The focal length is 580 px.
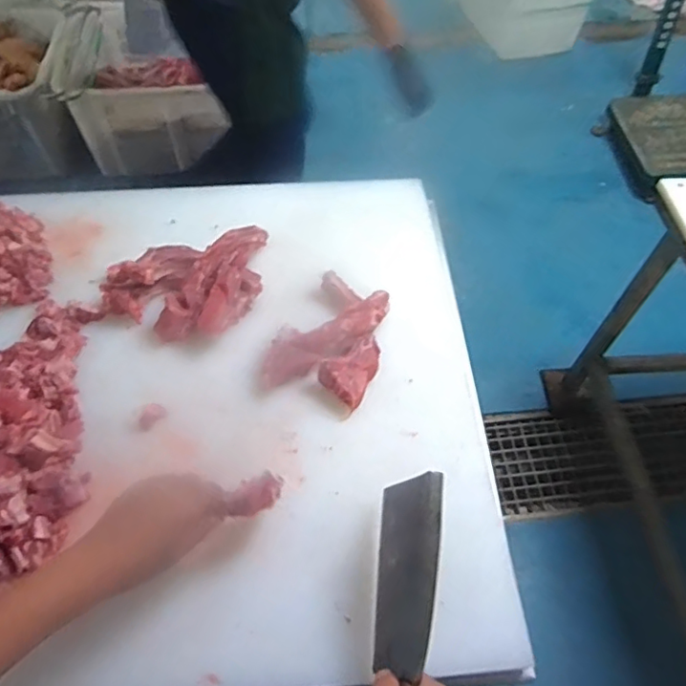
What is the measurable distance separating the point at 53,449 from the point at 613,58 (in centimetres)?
260.1

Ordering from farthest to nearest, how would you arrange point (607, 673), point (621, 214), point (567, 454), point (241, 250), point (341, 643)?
point (621, 214) → point (567, 454) → point (607, 673) → point (241, 250) → point (341, 643)

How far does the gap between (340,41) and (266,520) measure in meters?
2.210

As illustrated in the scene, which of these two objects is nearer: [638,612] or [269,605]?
[269,605]

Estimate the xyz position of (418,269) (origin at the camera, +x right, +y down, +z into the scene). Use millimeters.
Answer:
(124, -119, 951)

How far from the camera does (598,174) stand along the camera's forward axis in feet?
7.106

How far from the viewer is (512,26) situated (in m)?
2.368

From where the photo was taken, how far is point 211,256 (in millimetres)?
831

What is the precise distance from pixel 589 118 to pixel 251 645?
229.5cm

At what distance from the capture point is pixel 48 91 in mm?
1669

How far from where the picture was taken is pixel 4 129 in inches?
66.96

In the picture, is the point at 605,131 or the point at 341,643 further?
the point at 605,131

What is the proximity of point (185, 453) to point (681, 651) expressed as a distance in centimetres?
114.4

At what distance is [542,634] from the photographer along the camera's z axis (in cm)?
126.8

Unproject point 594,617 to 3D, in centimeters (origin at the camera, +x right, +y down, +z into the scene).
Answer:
(55.5, 60.6, 128.5)

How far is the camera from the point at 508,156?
90.54 inches

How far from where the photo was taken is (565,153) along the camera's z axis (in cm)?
224.2

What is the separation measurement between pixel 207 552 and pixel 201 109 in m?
1.444

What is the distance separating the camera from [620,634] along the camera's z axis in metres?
1.286

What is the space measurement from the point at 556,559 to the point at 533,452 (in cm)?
34.2

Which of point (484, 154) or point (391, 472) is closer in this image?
point (391, 472)

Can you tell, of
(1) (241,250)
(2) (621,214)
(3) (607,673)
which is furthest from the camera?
(2) (621,214)

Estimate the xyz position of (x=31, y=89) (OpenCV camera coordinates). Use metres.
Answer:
(-0.875, -0.711, 1.634)
